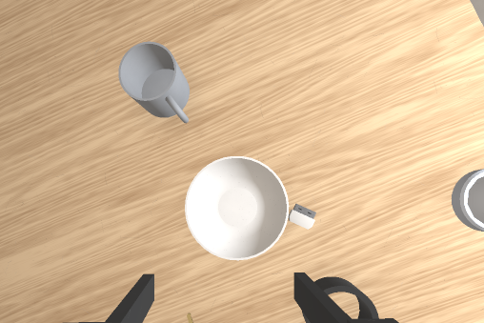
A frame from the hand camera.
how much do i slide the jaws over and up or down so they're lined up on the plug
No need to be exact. 13 cm to the right and 1 cm up
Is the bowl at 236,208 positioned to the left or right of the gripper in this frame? right
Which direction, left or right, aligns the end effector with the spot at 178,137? left
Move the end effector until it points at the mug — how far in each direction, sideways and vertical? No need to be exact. 11 cm to the left and 23 cm up
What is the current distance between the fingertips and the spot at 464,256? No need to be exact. around 43 cm
